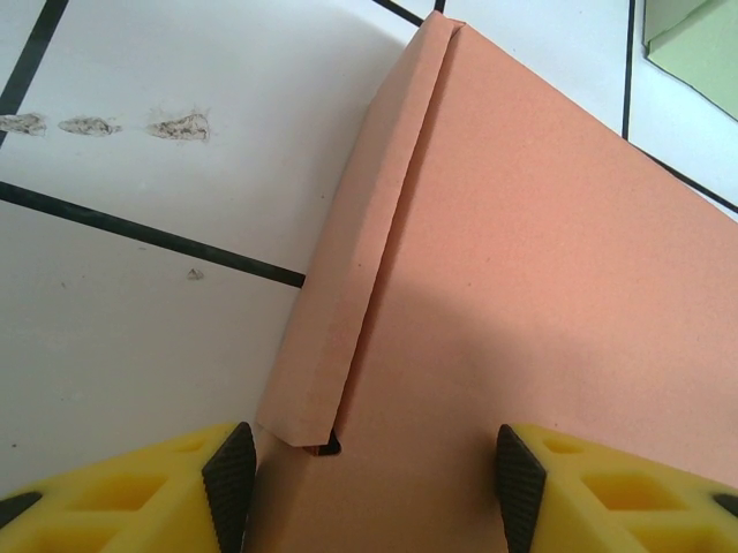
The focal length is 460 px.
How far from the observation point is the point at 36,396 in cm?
9.5

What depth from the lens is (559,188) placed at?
0.117 meters

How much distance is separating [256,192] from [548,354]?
8.4cm

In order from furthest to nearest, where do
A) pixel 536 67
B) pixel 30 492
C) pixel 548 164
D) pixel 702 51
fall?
pixel 702 51
pixel 536 67
pixel 548 164
pixel 30 492

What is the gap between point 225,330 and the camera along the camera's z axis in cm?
11.3

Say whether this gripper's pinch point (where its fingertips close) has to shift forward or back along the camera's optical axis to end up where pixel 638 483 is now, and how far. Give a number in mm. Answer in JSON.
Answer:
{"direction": "back", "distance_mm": 25}

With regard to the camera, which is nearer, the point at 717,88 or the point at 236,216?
the point at 236,216

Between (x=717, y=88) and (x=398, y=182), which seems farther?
(x=717, y=88)

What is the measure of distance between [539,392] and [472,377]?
0.064 feet

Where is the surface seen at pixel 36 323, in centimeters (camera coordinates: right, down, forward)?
(-7.1, 0.9, 9.7)

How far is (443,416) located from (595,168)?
0.270 ft

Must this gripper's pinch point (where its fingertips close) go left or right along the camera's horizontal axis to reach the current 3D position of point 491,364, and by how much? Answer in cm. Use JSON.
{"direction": "right", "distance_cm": 2.6}

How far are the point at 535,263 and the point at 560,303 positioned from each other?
0.012 m

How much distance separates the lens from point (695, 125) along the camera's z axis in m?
0.223

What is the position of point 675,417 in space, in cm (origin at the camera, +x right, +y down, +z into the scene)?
(8.6, 3.9, 12.6)

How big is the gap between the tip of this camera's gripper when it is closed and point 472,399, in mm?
23

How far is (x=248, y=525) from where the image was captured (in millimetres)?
92

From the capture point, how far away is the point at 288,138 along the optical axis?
12.9 cm

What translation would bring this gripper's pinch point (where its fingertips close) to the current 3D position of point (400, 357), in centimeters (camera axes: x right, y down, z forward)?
(0.5, -1.9, -0.3)

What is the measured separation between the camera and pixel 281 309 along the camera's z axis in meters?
0.120

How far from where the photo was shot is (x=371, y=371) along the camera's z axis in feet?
0.287

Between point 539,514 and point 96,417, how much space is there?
9.1 cm

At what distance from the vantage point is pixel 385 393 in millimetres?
88

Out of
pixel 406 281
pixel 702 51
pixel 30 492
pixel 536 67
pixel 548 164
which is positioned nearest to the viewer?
pixel 30 492

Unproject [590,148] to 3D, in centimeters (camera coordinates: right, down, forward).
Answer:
(6.2, -3.6, 12.6)

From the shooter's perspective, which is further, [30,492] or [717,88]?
[717,88]

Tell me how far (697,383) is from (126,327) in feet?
0.513
